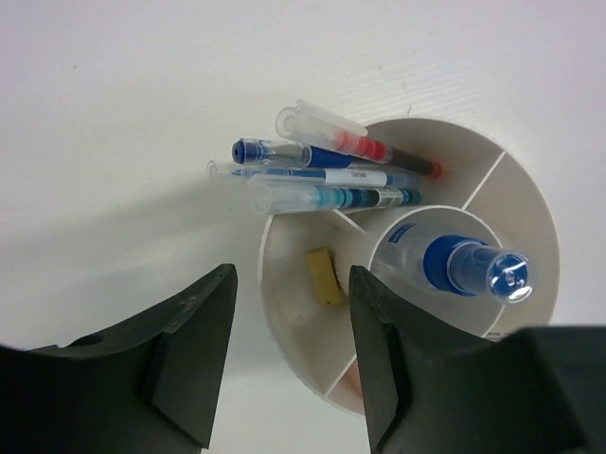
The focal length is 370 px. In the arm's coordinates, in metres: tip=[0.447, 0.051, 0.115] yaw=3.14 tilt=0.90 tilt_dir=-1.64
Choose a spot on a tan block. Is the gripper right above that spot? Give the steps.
Tan block: at (324, 276)
Where the gripper would land: (285, 257)
Offset right in the image ≈ 0.021 m
Offset up in the image ≈ -0.008 m
Image right, in the arm's axes = (cos(yaw), sin(yaw)) = (cos(3.14), sin(3.14)) = (-1.000, 0.002)
Image up, in the arm's axes = (-sin(yaw), cos(yaw)) = (-0.002, -1.000)
Move = offset right * image right + offset up * image up = 0.021 * (-1.000, 0.002) + (-0.008) * (-0.002, -1.000) = (-0.021, 0.008) m
Goal = tip + move = (0.447, 0.051) + (-0.021, 0.008) = (0.426, 0.059) m
Distance to move = sqrt((-0.021)^2 + 0.008^2) = 0.022 m
Lined up (within 0.02 m)? 0.022 >= 0.02, so no
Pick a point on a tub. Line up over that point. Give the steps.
Tub: at (530, 189)
Where the gripper would land: (285, 257)
Offset right in the image ≈ 0.114 m
Offset up in the image ≈ 0.036 m
Image right, in the arm's axes = (cos(yaw), sin(yaw)) = (cos(3.14), sin(3.14)) = (-1.000, 0.002)
Image up, in the arm's axes = (-sin(yaw), cos(yaw)) = (-0.002, -1.000)
Move = offset right * image right + offset up * image up = 0.114 * (-1.000, 0.002) + 0.036 * (-0.002, -1.000) = (-0.114, -0.036) m
Goal = tip + move = (0.447, 0.051) + (-0.114, -0.036) = (0.333, 0.015) m
Distance to move = sqrt((-0.114)^2 + (-0.036)^2) = 0.120 m
Lined up before the move (within 0.02 m)? 0.120 >= 0.02, so no
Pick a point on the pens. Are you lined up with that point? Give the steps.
Pens: at (322, 180)
Where the gripper would land: (285, 257)
Offset right in the image ≈ 0.013 m
Offset up in the image ≈ 0.038 m
Image right, in the arm's axes = (cos(yaw), sin(yaw)) = (cos(3.14), sin(3.14)) = (-1.000, 0.002)
Image up, in the arm's axes = (-sin(yaw), cos(yaw)) = (-0.002, -1.000)
Move = offset right * image right + offset up * image up = 0.013 * (-1.000, 0.002) + 0.038 * (-0.002, -1.000) = (-0.013, -0.038) m
Goal = tip + move = (0.447, 0.051) + (-0.013, -0.038) = (0.434, 0.013) m
Distance to move = sqrt((-0.013)^2 + (-0.038)^2) = 0.040 m
Lined up (within 0.02 m)? 0.040 >= 0.02, so no
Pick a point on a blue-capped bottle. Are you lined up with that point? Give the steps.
Blue-capped bottle: at (464, 265)
Where the gripper would land: (285, 257)
Offset right in the image ≈ 0.058 m
Offset up in the image ≈ 0.005 m, after correcting for the viewing angle (in raw pixels, the point is below the landing spot)
Image right, in the arm's axes = (cos(yaw), sin(yaw)) = (cos(3.14), sin(3.14)) = (-1.000, 0.002)
Image up, in the arm's axes = (-sin(yaw), cos(yaw)) = (-0.002, -1.000)
Move = offset right * image right + offset up * image up = 0.058 * (-1.000, 0.002) + 0.005 * (-0.002, -1.000) = (-0.058, -0.005) m
Goal = tip + move = (0.447, 0.051) + (-0.058, -0.005) = (0.389, 0.046) m
Distance to move = sqrt((-0.058)^2 + (-0.005)^2) = 0.058 m
Lined up (within 0.02 m)? 0.058 >= 0.02, so no
